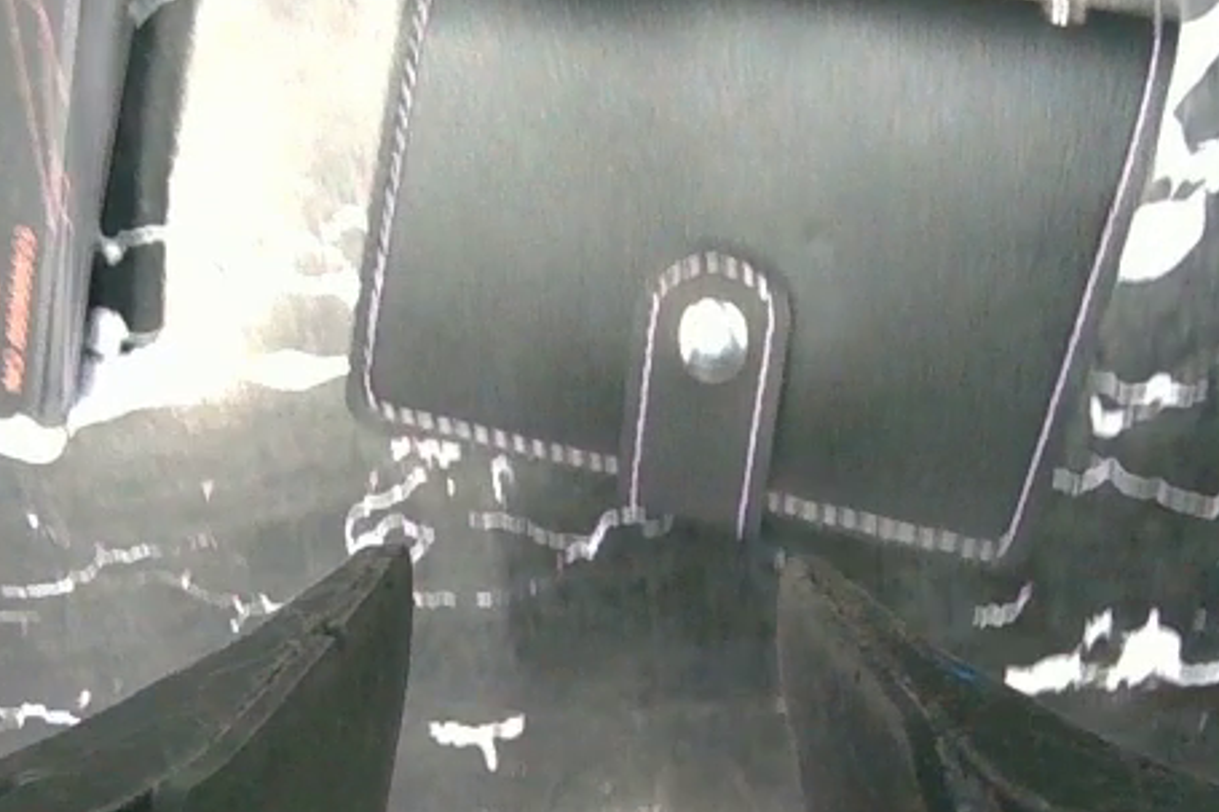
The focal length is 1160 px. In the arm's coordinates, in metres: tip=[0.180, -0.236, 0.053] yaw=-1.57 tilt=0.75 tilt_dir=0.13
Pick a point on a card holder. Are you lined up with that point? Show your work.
Card holder: pixel (716, 132)
Spot straight below the gripper: (621, 516)
Error right in the image ≈ 0.015 m
Error up in the image ≈ 0.059 m
Image right, in the arm's axes = (cos(yaw), sin(yaw)) = (cos(-1.57), sin(-1.57)) = (0.001, -1.000)
Image up, in the arm's axes = (-sin(yaw), cos(yaw)) = (1.000, 0.001)
Move = error right × image right + error up × image up = 0.015 × (0.001, -1.000) + 0.059 × (1.000, 0.001) = (0.059, -0.015) m
Target = tip + move = (0.180, -0.236) + (0.059, -0.015) = (0.239, -0.251) m
Distance to move = √(0.059² + (-0.015)²) = 0.061 m
Lined up (within 0.02 m)? 0.061 ≥ 0.02, so no
